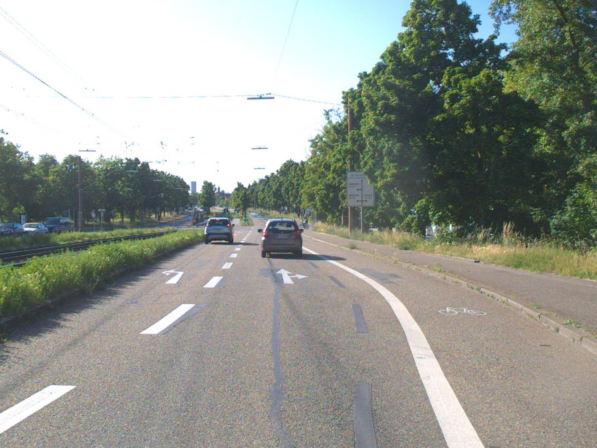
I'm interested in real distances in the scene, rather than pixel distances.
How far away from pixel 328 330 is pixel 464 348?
2.02m

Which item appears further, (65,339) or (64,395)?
(65,339)

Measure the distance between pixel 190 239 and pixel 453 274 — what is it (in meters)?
24.0

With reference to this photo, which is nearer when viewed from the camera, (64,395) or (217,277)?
(64,395)

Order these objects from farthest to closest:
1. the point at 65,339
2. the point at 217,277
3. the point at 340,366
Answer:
the point at 217,277 > the point at 65,339 > the point at 340,366

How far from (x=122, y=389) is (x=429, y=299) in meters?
7.96

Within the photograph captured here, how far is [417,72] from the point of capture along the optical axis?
31772 millimetres

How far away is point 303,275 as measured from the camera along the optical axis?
1782 centimetres

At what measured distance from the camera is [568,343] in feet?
28.3

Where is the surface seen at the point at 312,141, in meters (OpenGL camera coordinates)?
(1.64, 8.90, -75.62)

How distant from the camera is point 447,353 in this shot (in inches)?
309

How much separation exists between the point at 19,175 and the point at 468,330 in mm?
67966

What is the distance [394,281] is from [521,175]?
13.9 metres

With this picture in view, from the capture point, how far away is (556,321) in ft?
33.2

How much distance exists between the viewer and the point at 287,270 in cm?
1899

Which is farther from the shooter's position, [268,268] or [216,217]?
[216,217]

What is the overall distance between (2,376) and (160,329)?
2980 mm

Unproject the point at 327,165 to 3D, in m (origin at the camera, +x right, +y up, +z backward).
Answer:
(2.98, 5.72, -67.83)

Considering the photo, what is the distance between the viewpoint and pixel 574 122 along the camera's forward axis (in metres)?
32.9

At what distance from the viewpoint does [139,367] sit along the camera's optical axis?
7096 millimetres

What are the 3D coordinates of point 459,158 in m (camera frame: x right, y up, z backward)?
(7.77, 3.00, -32.26)

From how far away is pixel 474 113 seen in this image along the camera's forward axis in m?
28.1

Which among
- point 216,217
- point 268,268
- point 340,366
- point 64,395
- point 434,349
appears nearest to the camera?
point 64,395
